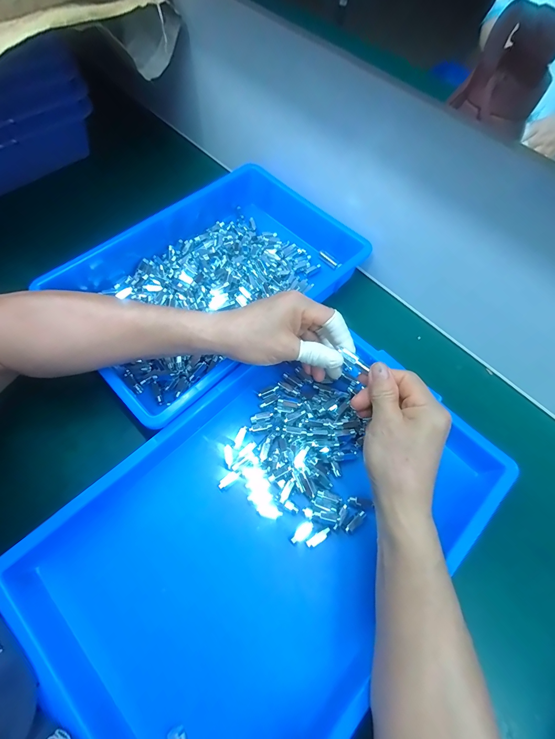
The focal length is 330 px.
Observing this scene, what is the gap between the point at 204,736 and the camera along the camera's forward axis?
0.903 feet

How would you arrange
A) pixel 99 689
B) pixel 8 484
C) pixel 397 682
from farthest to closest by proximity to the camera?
pixel 8 484 → pixel 99 689 → pixel 397 682

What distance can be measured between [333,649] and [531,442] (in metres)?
0.341

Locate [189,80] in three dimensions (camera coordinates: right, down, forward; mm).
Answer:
(-138, -451, 513)

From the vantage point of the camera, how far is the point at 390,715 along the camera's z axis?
0.756ft

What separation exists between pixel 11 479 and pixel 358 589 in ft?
1.246

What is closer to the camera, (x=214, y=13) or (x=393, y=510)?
(x=393, y=510)

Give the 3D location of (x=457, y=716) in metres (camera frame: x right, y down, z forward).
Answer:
(0.115, 0.222, 0.210)

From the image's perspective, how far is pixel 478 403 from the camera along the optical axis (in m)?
0.451

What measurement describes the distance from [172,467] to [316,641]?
21.9cm

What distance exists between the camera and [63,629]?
307mm

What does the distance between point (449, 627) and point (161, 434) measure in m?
0.286

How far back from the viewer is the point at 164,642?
1.047 feet

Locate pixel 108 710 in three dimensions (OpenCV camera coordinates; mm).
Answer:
(-148, 299, 288)

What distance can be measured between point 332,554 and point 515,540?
8.67 inches

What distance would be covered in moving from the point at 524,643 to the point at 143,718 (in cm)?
36.4

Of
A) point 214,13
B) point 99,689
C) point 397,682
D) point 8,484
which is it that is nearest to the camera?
point 397,682

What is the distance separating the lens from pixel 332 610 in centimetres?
31.5

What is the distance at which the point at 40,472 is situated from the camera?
1.200ft

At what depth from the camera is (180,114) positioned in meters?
0.564

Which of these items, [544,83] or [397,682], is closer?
[397,682]

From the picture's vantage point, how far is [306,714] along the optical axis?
0.278 m

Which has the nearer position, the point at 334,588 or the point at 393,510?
the point at 393,510
